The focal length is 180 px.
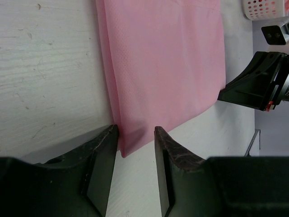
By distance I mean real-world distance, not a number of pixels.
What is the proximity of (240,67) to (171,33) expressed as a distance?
366 mm

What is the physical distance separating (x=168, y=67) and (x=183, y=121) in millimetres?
72

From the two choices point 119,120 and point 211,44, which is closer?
point 119,120

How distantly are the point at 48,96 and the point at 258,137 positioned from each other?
2.701 ft

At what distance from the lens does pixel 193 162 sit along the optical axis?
0.073 metres

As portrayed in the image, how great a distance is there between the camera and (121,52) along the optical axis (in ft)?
0.458

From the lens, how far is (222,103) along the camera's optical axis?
37.4 centimetres

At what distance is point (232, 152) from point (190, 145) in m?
0.247

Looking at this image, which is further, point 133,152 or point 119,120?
point 133,152

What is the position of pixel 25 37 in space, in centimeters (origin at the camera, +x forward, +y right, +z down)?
(10.2, -6.8, -4.2)

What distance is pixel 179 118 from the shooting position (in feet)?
0.690

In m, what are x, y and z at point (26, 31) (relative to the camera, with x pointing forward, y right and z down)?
(0.103, -0.067, -0.046)

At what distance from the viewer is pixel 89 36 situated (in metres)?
0.133

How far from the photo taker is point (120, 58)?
0.458ft

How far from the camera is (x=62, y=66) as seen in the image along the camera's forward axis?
0.119 m

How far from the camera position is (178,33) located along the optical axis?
0.205 metres

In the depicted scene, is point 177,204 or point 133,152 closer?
point 177,204
